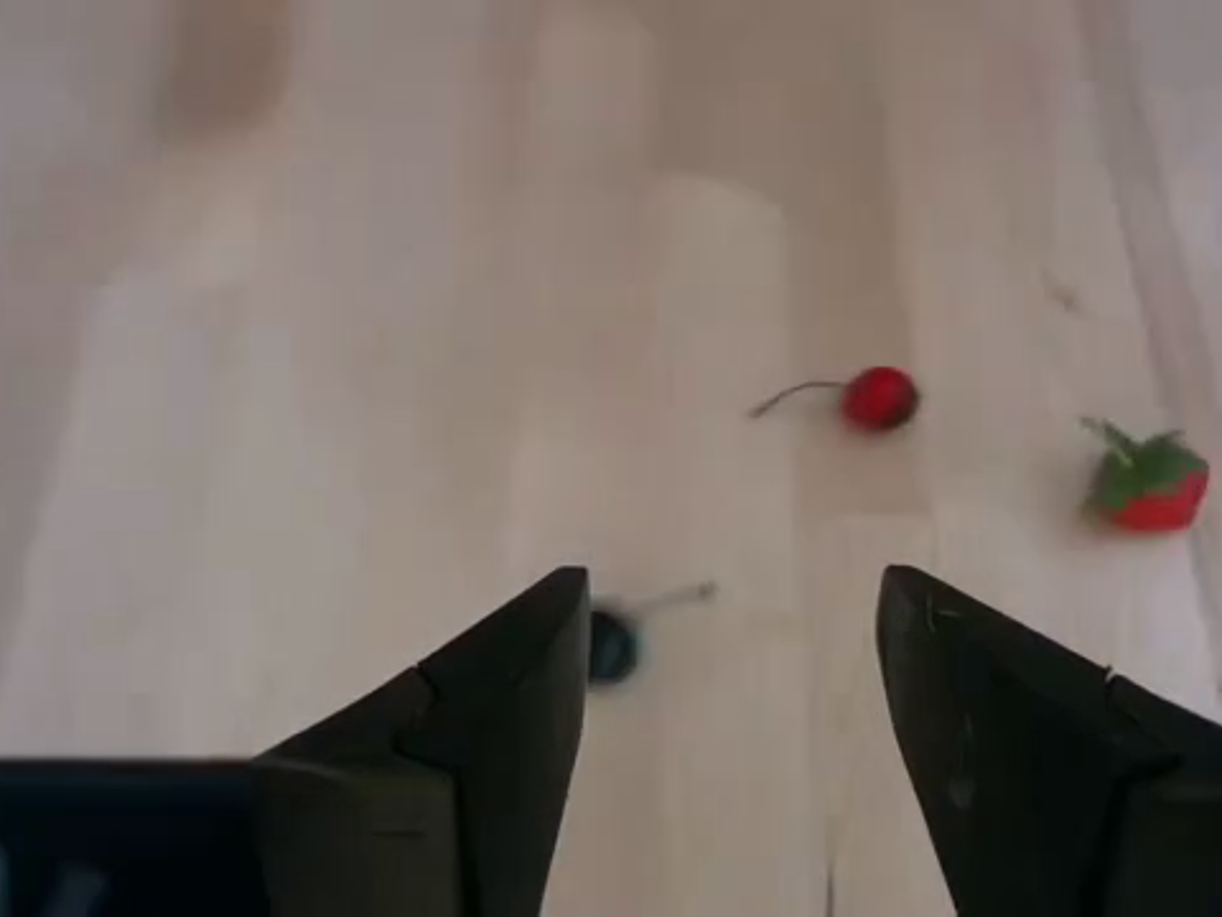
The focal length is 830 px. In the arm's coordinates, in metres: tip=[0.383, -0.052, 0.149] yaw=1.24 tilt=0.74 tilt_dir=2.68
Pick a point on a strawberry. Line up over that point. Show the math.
Strawberry: pixel (1151, 480)
Where the gripper would land: (638, 722)
Error right in the picture ≈ 0.166 m
Error up in the picture ≈ 0.075 m
Picture right, in the arm's axes = (cos(yaw), sin(yaw)) = (cos(1.24), sin(1.24)) = (0.325, 0.946)
Picture up, in the arm's axes = (-sin(yaw), cos(yaw)) = (-0.946, 0.325)
Move = error right × picture right + error up × picture up = 0.166 × (0.325, 0.946) + 0.075 × (-0.946, 0.325) = (-0.017, 0.181) m
Goal = tip + move = (0.383, -0.052) + (-0.017, 0.181) = (0.366, 0.129) m
Length of the move = √((-0.017)² + 0.181²) = 0.182 m
Lined up already (within 0.02 m)? 0.182 ≥ 0.02, so no
